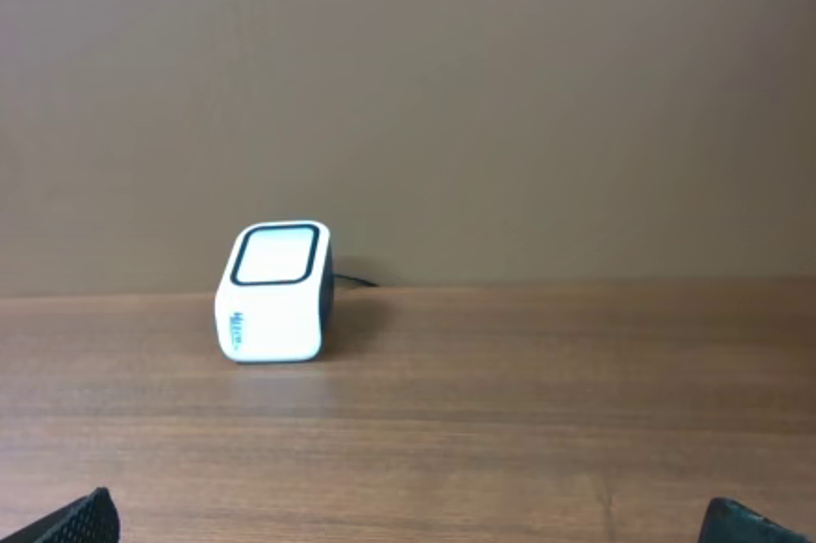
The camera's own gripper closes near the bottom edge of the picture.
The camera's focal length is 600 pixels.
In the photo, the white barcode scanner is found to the left of the gripper.
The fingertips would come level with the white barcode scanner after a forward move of 39cm.
